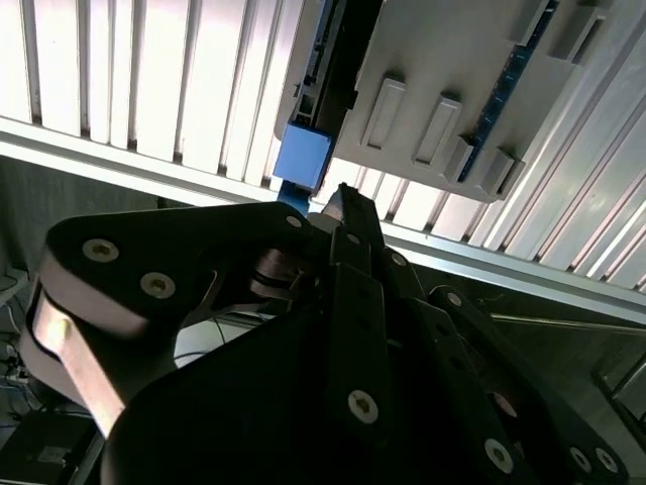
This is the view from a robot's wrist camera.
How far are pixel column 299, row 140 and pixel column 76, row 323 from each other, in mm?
127
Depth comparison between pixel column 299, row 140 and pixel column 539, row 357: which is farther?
pixel column 539, row 357
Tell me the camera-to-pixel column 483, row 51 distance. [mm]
291
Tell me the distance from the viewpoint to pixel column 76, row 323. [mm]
73
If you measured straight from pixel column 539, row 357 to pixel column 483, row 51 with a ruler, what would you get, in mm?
1478
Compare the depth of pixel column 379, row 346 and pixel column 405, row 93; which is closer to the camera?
pixel column 379, row 346
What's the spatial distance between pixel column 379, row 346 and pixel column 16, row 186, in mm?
1540
